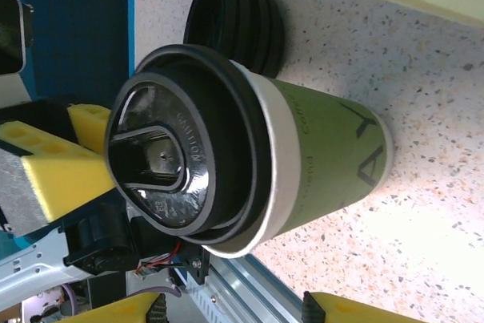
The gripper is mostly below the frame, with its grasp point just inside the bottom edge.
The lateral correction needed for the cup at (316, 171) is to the right.
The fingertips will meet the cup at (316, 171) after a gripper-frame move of 3.2 cm to the right, 2.5 cm up and 4.5 cm forward.
